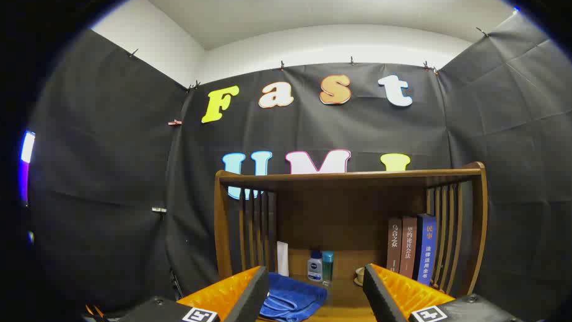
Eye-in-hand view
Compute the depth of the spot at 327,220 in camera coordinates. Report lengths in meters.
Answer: 0.658 m
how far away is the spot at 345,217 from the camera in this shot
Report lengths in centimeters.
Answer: 63.8 cm
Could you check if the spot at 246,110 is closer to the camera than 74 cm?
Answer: nope
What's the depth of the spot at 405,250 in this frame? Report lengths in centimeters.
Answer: 40.5 cm
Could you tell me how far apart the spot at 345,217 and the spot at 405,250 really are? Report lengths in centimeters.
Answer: 25.8 cm
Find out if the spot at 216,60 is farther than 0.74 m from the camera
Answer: yep
